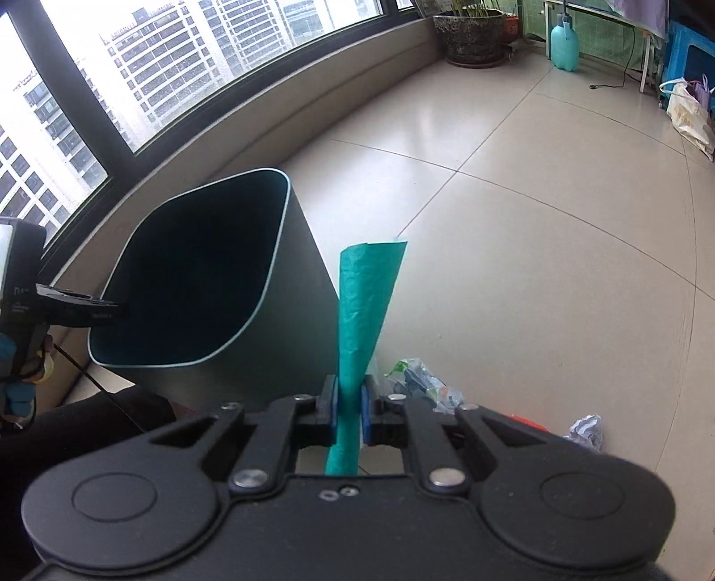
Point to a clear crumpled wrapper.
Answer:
(425,382)

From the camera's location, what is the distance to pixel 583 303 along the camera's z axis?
460 mm

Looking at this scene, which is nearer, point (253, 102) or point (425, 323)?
point (425, 323)

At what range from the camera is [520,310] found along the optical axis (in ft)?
1.59

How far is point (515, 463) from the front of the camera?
0.06 m

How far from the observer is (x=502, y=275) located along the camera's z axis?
0.53 metres

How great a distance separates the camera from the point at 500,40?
0.95 meters

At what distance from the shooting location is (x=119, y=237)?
0.62 metres

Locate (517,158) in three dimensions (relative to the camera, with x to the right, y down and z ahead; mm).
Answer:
(389, -341, 671)

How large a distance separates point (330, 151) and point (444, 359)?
0.64 meters

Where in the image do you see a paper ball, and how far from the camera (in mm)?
(586,429), 333 mm

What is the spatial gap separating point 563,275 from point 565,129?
21.13 inches

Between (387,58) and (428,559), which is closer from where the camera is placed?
(428,559)

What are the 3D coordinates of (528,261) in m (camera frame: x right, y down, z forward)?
(0.307, -0.072, 0.528)

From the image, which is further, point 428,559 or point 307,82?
point 307,82

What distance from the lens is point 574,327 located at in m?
0.45

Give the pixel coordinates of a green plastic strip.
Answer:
(364, 309)

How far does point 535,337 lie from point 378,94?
0.95 m

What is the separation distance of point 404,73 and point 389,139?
0.49 metres

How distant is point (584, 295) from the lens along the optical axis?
465mm
